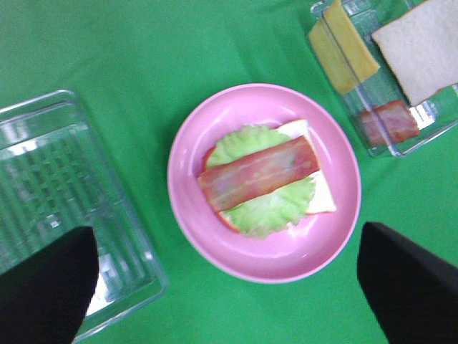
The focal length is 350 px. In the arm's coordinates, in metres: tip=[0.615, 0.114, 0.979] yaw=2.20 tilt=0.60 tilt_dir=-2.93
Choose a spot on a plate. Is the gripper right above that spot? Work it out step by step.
Plate: at (291, 254)
Spot straight below the gripper: (156, 228)
Offset right in the picture ≈ 0.142 m
Offset up in the picture ≈ -0.026 m
Picture right, in the arm's axes = (cos(yaw), sin(yaw)) = (cos(2.20), sin(2.20)) = (-0.589, 0.808)
Picture up, in the arm's axes = (-sin(yaw), cos(yaw)) = (-0.808, -0.589)
Move = offset right · picture right + offset up · picture up = 0.142 · (-0.589, 0.808) + (-0.026) · (-0.808, -0.589) = (-0.063, 0.130) m
Target = tip + move = (0.615, 0.114) + (-0.063, 0.130) = (0.552, 0.244) m
Distance to move = √((-0.063)² + 0.130²) = 0.144 m
Lined up (within 0.02 m)? 0.144 ≥ 0.02, so no
